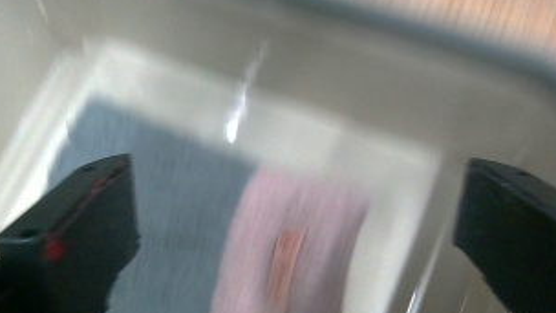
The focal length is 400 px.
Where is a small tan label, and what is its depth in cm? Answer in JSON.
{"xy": [293, 235], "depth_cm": 18.9}
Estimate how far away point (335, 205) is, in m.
0.192
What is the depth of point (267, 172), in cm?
20.2
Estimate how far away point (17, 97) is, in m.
0.222
